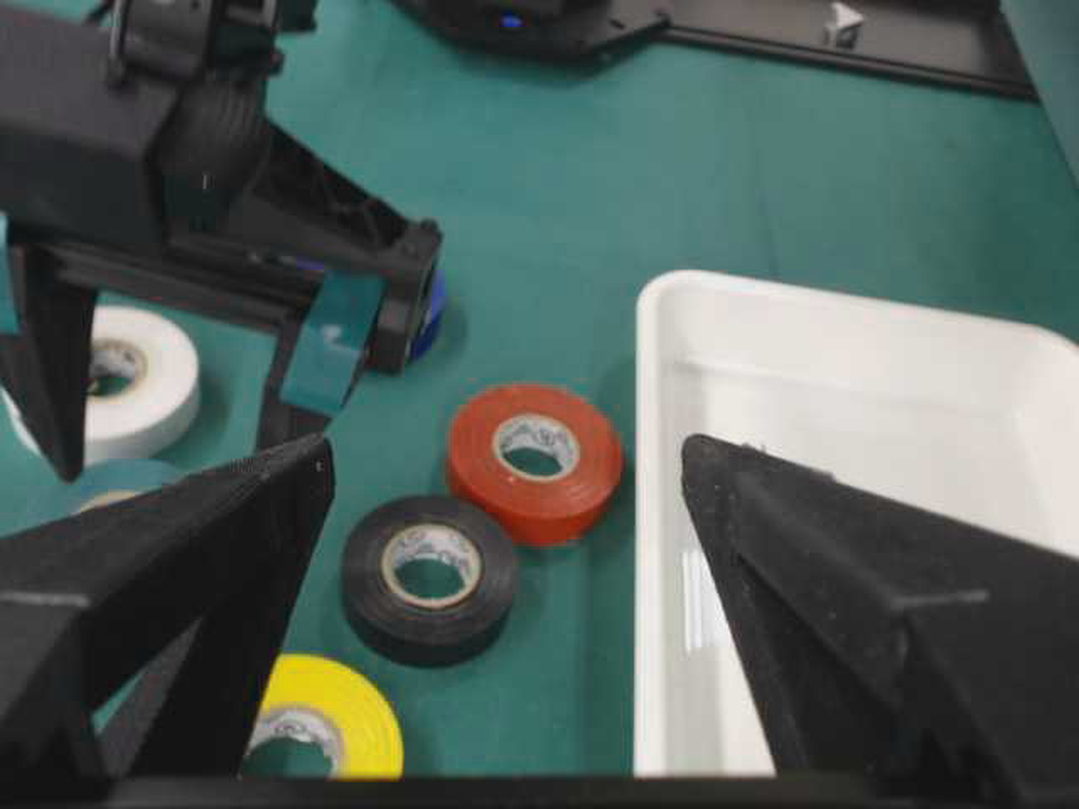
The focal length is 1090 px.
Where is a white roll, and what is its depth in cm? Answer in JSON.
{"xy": [144, 354], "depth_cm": 44.7}
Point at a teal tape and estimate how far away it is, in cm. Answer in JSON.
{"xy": [327, 353], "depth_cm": 30.6}
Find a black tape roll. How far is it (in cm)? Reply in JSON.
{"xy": [413, 631], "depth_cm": 38.0}
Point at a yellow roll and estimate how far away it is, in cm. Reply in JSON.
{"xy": [321, 703], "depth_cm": 35.5}
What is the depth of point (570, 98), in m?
0.662
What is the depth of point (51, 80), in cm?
25.8
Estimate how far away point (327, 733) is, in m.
0.352
